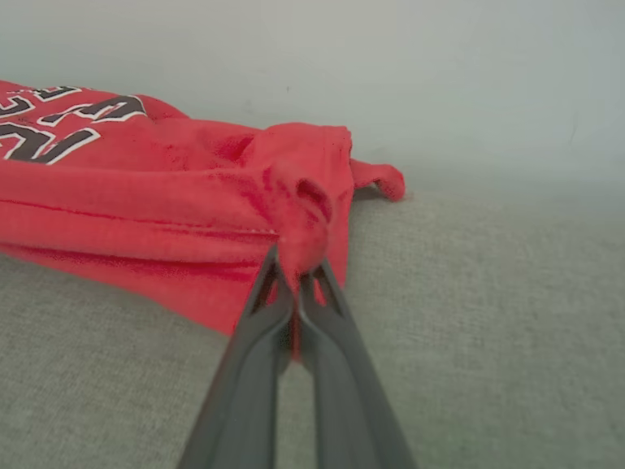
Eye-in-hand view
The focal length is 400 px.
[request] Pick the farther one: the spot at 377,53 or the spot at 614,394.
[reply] the spot at 377,53
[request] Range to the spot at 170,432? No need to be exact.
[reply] 14 centimetres
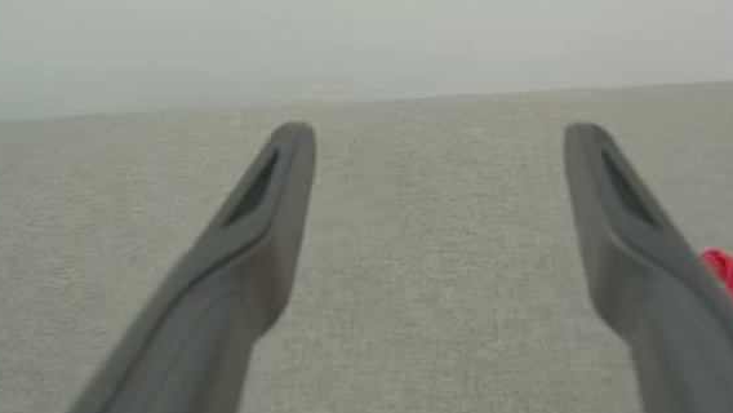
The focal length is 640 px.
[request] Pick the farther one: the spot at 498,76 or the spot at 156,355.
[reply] the spot at 498,76
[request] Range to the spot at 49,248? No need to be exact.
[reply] 38 centimetres
